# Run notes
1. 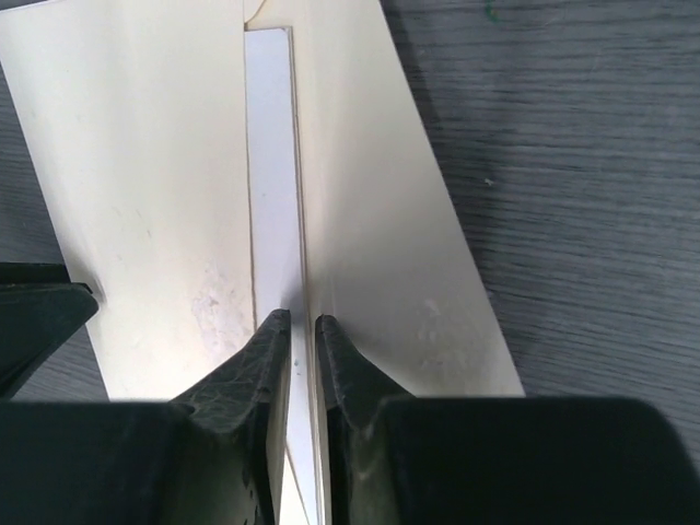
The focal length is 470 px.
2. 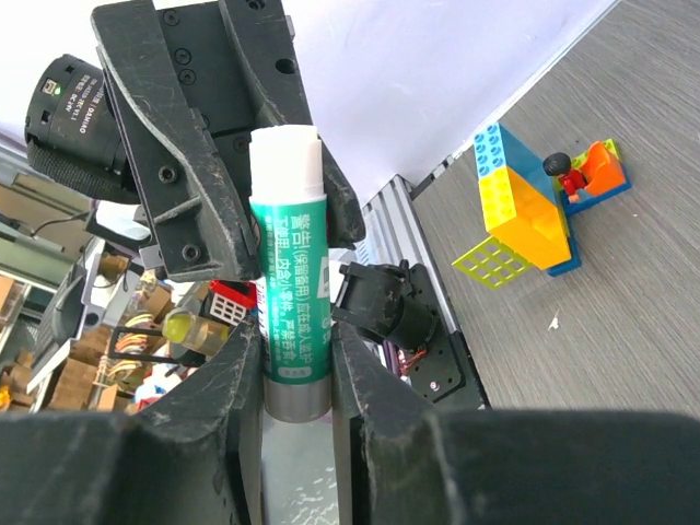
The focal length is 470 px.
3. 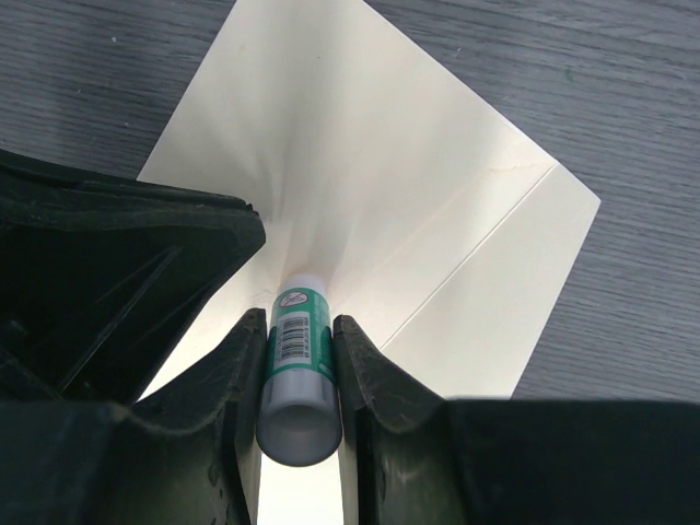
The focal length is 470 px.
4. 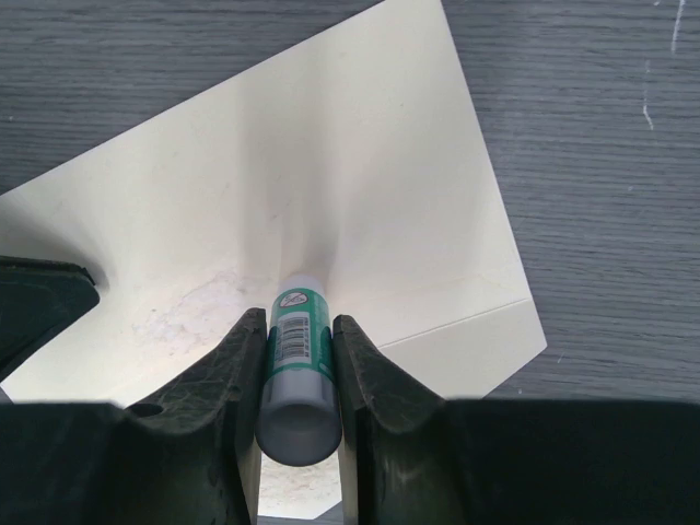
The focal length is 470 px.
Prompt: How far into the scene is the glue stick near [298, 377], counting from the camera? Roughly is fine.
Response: Depth: 11 centimeters.

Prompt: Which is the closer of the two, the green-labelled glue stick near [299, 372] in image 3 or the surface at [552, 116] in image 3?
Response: The green-labelled glue stick near [299, 372] in image 3.

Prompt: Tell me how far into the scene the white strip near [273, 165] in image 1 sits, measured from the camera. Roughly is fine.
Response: Estimated at 13 centimeters.

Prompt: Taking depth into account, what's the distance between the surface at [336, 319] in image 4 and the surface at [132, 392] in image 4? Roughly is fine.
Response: Straight line: 11 centimeters.

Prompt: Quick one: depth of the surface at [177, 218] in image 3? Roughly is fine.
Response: The surface at [177, 218] in image 3 sits about 12 centimeters away.

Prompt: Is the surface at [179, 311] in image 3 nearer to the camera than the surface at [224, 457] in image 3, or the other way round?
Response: The surface at [224, 457] in image 3.

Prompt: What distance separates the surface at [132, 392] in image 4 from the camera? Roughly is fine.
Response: Depth: 19 centimeters.

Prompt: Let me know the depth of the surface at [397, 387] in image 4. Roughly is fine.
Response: Approximately 9 centimeters.

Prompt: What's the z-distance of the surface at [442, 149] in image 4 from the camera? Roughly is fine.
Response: It's roughly 15 centimeters from the lens.

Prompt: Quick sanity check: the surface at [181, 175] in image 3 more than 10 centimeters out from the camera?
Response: Yep

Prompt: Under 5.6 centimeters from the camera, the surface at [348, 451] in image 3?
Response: Nope

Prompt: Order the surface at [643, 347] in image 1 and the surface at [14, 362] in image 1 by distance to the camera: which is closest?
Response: The surface at [643, 347] in image 1 is in front.

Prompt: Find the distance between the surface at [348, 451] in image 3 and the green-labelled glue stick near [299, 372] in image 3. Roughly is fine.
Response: Roughly 2 centimeters.

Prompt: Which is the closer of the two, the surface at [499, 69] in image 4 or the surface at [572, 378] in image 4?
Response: Closer: the surface at [499, 69] in image 4

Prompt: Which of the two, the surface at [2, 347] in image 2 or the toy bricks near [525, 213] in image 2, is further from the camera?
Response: The surface at [2, 347] in image 2 is deeper.

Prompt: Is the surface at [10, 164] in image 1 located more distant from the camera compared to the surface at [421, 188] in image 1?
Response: Yep

